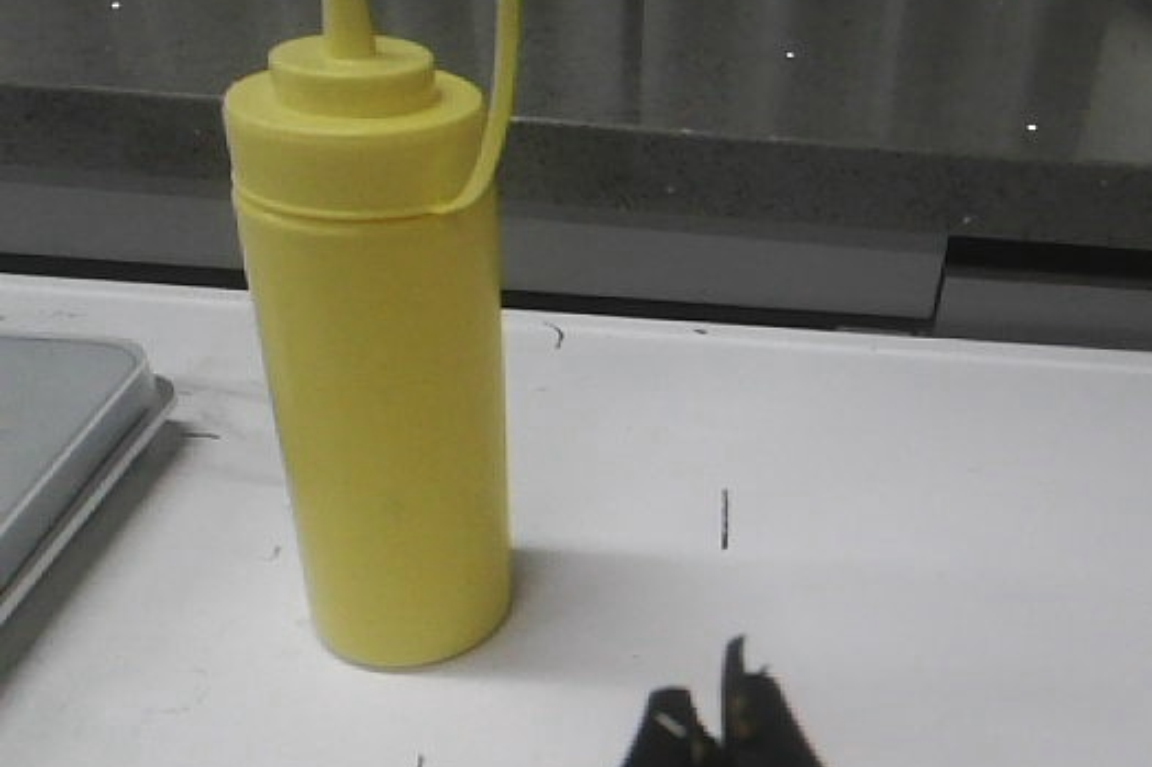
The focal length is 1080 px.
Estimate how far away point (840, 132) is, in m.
0.504
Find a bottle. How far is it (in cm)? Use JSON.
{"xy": [381, 354], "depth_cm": 26.6}
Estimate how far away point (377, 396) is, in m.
0.273
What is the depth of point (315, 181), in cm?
24.3
